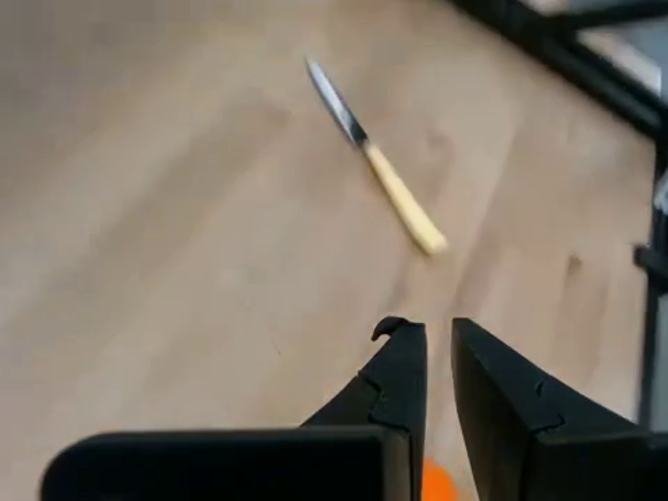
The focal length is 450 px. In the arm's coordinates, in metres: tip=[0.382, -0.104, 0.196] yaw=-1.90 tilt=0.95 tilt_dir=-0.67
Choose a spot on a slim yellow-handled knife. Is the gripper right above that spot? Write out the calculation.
Slim yellow-handled knife: at (427, 237)
Going straight down, the gripper lands at: (273, 440)
Gap right in the picture ≈ 0.099 m
Gap up in the picture ≈ 0.155 m
Picture right, in the arm's axes = (cos(yaw), sin(yaw)) = (cos(-1.90), sin(-1.90)) = (-0.323, -0.946)
Picture up, in the arm's axes = (-sin(yaw), cos(yaw)) = (0.946, -0.323)
Move = gap right × picture right + gap up × picture up = 0.099 × (-0.323, -0.946) + 0.155 × (0.946, -0.323) = (0.115, -0.144) m
Goal = tip + move = (0.382, -0.104) + (0.115, -0.144) = (0.497, -0.248) m
Distance to move = √(0.115² + (-0.144)²) = 0.184 m
Lined up (within 0.02 m)? 0.184 ≥ 0.02, so no
